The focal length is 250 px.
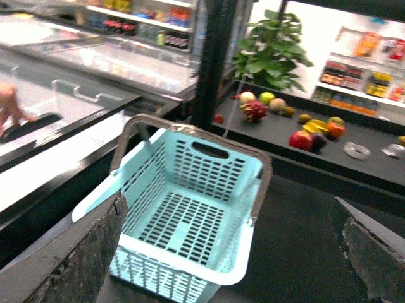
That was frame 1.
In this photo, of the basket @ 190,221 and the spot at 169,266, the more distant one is the basket @ 190,221.
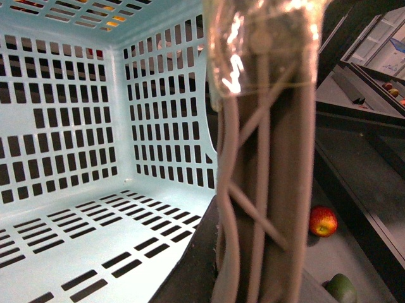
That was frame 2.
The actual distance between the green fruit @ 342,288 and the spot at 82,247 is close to fifty-nine centimetres.
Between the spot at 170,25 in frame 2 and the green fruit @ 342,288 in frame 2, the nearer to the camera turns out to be the spot at 170,25 in frame 2.
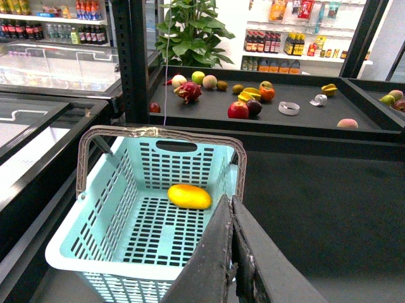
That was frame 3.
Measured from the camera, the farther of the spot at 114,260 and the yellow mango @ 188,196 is the yellow mango @ 188,196.
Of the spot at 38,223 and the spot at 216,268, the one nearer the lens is the spot at 216,268.
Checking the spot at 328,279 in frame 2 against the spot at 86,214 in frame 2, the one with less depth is the spot at 86,214 in frame 2.
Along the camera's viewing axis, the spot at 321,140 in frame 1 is one hundred thirteen centimetres out.
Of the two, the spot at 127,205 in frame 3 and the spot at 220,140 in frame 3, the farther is the spot at 127,205 in frame 3.
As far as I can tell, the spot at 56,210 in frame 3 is fifty-seven centimetres from the camera.
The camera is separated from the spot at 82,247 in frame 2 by twenty-three centimetres.
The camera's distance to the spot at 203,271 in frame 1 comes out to thirty-five centimetres.
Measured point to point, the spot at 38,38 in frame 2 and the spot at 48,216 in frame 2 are twenty centimetres apart.
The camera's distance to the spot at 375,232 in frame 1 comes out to eight centimetres.
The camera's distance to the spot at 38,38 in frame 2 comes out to twenty-eight centimetres.
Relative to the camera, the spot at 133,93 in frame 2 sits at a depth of thirty-three centimetres.
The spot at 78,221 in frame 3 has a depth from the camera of forty-one centimetres.
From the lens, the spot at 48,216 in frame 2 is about twenty-nine centimetres away.
